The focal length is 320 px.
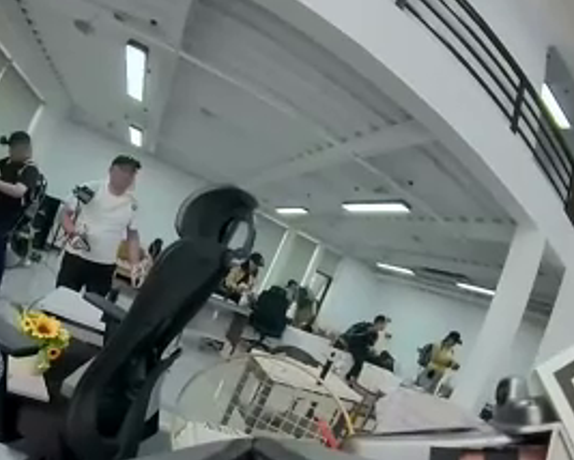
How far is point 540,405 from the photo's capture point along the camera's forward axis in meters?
0.150

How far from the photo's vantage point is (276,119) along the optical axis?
3.610 m

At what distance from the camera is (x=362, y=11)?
5.784ft

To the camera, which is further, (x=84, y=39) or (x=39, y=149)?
(x=39, y=149)

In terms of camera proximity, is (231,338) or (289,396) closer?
(289,396)

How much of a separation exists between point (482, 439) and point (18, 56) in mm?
5107

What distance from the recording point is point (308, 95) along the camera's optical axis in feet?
9.607

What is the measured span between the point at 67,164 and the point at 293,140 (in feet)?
11.984

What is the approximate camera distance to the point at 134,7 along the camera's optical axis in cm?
234.7

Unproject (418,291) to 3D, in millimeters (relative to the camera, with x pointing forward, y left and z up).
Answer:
(4946, -2089, -926)

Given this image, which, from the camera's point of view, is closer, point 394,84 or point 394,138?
point 394,84

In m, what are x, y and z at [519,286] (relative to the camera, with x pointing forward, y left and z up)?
(2.675, -2.152, -0.457)

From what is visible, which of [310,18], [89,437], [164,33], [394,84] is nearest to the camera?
[89,437]

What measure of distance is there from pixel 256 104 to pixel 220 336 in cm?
295.2

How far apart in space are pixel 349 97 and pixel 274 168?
223.5cm

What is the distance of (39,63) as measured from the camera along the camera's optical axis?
3.609 meters

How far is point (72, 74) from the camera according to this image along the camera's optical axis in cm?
397.8

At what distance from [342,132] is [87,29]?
2.489m

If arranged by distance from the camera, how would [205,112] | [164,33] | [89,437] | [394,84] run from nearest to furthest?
[89,437] → [394,84] → [164,33] → [205,112]

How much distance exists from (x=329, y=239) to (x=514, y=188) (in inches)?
128.42

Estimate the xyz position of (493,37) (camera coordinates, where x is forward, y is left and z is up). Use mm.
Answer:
(2602, -1885, 1792)

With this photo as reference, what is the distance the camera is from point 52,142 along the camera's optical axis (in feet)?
14.738

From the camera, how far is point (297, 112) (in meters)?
3.290
